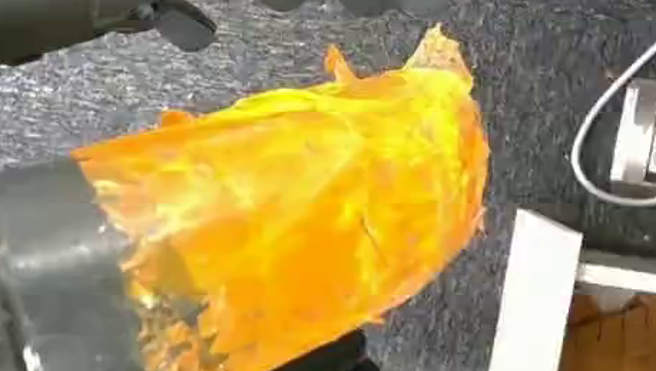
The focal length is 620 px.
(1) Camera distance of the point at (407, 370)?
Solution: 68.1cm.
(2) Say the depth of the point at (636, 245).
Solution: 64.4cm.
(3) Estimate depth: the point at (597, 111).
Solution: 64.1cm.
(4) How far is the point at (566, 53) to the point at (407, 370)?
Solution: 36.9cm.
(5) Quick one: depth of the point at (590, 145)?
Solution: 64.3cm.
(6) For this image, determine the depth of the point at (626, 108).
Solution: 63.8cm.
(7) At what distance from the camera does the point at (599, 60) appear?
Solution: 63.9cm.
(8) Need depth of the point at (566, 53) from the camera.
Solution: 64.1cm.
